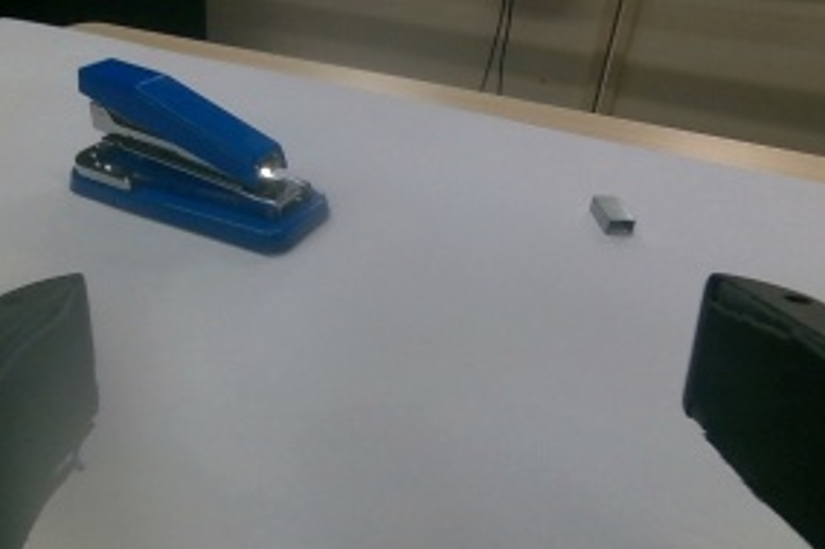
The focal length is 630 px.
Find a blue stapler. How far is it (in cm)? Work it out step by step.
Pixel: (184, 167)
Edge pixels: (175, 226), (216, 104)
Size in pixels = √((216 − 175)² + (226 − 104)²) = 129 px
Physical size ≈ 6.0 cm
Depth = focal length × physical size / size in pixels = 630 × 6.0 / 129 = 29.3 cm
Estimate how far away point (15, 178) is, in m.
0.338
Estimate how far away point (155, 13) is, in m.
1.231
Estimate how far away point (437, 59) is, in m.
1.492
